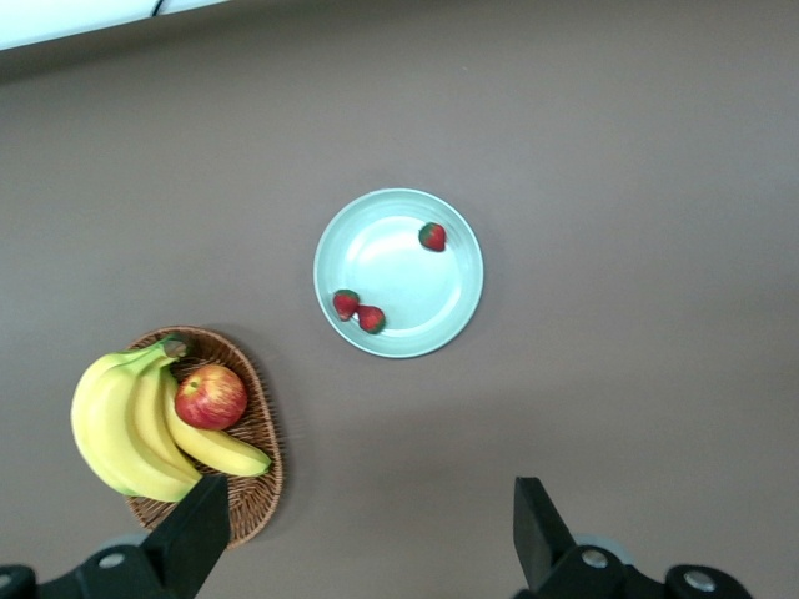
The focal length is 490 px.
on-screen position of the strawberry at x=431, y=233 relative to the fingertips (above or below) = above
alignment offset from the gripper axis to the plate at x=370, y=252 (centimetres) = left 3.1; up 8.8
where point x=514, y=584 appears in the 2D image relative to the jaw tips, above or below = below
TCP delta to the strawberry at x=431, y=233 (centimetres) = right 4.2; up 10.9; forward 40.3
